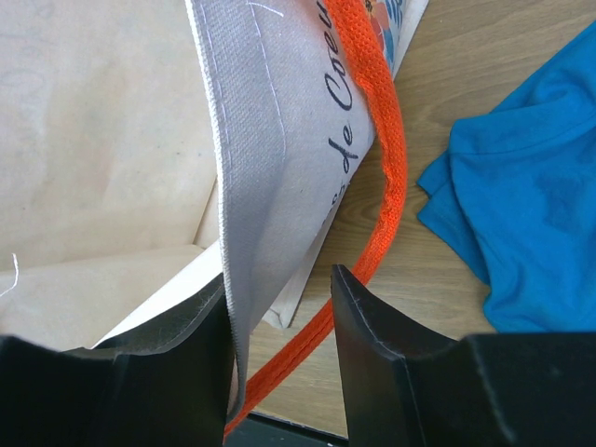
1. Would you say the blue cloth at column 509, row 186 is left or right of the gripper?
right
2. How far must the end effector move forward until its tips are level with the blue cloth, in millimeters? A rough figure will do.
around 88 mm
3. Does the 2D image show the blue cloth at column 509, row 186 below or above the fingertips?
above
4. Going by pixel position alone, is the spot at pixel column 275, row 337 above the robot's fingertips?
no
